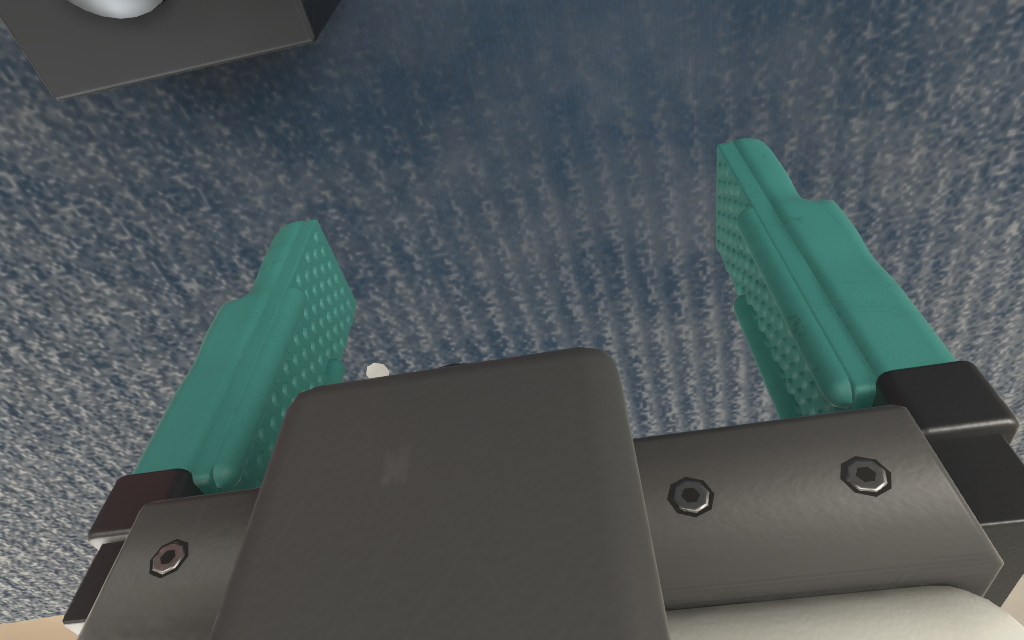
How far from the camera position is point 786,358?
0.375ft

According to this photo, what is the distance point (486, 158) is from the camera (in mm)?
321

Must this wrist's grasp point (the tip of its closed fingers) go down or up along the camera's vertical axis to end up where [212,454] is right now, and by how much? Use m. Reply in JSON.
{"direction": "down", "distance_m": 0.044}

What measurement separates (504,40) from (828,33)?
15.0cm

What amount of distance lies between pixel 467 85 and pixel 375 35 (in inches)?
1.81

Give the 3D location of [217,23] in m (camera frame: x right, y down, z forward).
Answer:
(-0.100, -0.101, 0.215)

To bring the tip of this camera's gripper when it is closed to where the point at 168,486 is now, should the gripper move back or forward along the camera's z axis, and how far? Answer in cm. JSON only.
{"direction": "back", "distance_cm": 6.2}

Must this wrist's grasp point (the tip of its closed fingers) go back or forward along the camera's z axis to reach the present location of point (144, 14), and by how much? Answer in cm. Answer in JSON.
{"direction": "forward", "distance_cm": 5.5}

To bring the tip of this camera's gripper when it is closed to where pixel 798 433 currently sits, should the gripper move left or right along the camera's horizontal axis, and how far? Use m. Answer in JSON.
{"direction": "right", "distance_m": 0.030}

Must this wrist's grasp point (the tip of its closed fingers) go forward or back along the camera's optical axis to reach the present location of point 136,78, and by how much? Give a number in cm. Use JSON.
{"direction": "forward", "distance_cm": 6.8}

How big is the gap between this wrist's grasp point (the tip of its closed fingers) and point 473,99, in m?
0.168

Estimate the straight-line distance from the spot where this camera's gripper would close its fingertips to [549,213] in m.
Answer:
0.191

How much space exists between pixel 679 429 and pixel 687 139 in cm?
22.8

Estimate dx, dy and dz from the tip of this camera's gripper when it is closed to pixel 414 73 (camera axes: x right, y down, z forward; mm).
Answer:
(-47, -92, 135)

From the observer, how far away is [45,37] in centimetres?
21.5

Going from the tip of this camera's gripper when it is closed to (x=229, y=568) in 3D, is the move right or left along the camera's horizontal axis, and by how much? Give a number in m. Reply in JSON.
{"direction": "left", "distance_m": 0.034}

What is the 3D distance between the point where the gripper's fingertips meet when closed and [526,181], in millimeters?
181

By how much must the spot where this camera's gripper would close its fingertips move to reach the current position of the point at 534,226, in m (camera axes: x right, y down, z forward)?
(0.010, -0.029, 0.191)

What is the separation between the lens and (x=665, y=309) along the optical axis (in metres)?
0.391

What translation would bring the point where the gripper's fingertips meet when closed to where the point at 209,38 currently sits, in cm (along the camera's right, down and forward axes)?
(-10.6, -7.5, 6.1)
